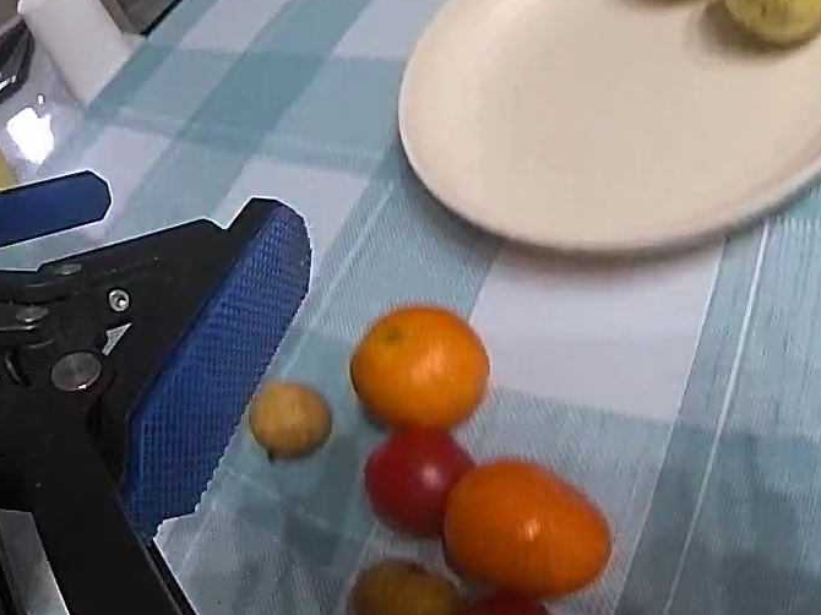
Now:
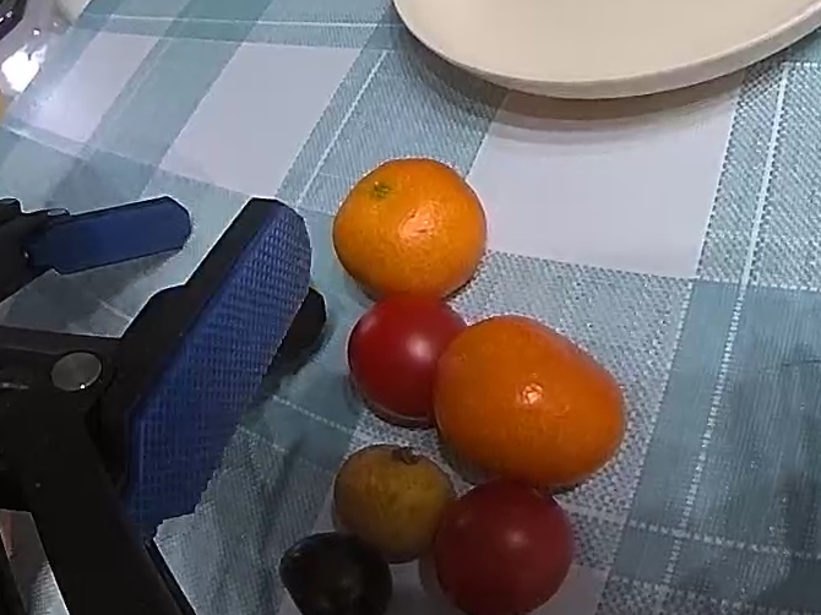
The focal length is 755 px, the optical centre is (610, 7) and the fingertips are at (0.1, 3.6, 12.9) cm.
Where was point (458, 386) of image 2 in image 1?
[467, 518]
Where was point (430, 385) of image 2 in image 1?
[440, 509]
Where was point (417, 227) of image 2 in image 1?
[427, 369]
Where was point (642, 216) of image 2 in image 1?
[629, 365]
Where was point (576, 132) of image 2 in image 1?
[570, 283]
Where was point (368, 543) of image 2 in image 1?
out of view
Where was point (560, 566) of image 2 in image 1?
out of view
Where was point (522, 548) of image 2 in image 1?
out of view
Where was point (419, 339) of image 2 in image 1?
[430, 468]
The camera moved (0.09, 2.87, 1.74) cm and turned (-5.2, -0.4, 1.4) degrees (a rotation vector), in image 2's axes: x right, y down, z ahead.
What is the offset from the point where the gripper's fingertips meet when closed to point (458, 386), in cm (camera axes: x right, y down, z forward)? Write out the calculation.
In image 1: (467, 518)
Lens distortion: too large to triangulate
Estimated depth: about 12.9 cm
Right of the camera: about -2.9 cm
Down from the camera: about 7.2 cm
From the fingertips = (right, down, depth) - fingertips = (-2.9, 7.2, 12.9) - (0.1, 3.6, 12.9) = (-3.0, 3.6, 0.0) cm
If I closed now, would that point be between the fingertips? no
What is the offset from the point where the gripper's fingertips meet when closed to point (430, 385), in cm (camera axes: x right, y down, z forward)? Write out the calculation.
In image 1: (440, 509)
Lens distortion: too large to triangulate
Estimated depth: about 14.8 cm
Right of the camera: about -4.0 cm
Down from the camera: about 8.3 cm
From the fingertips = (right, down, depth) - fingertips = (-4.0, 8.3, 14.8) - (0.1, 3.6, 12.9) = (-4.1, 4.7, 1.9) cm
If I closed now, would that point be between the fingertips? no
